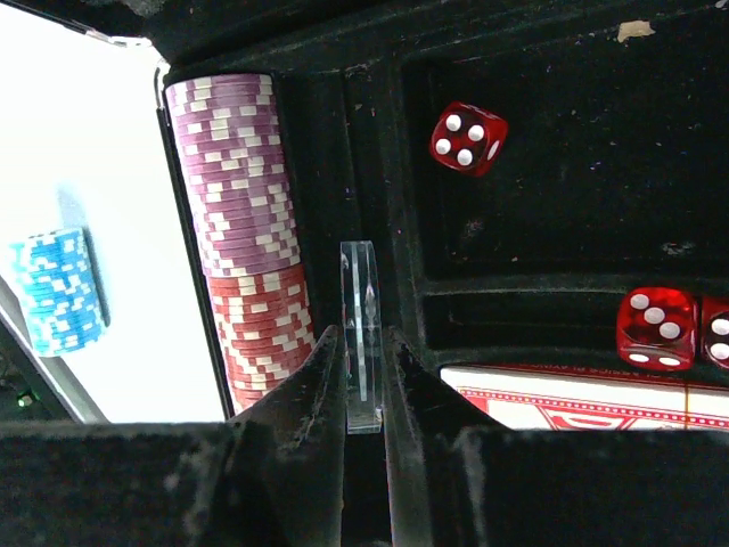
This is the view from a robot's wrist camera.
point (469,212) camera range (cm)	16.5
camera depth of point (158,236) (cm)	26.2
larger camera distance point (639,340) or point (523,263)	point (523,263)
